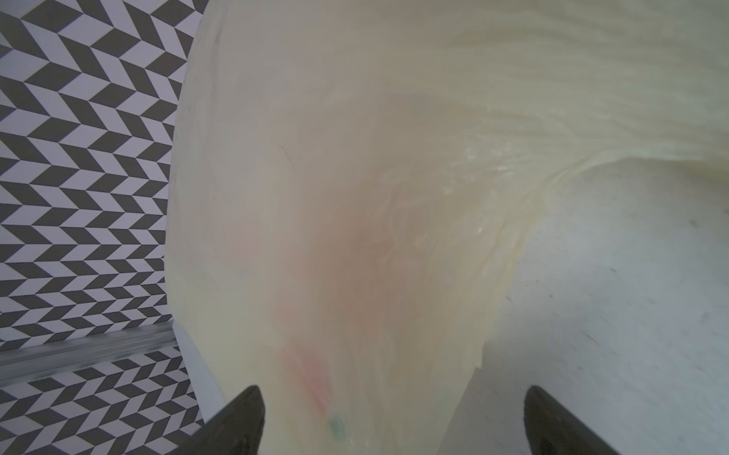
Comparing point column 110, row 61 and point column 682, row 410, the more distant object is point column 110, row 61.
The picture puts point column 81, row 74 at a depth of thirteen inches.
From the viewpoint of this photo, point column 494, row 401 is five inches away.
The distance between the lens and point column 100, row 354 is eighteen inches.
distance from point column 110, row 61 to point column 100, row 354 is roughly sixteen inches
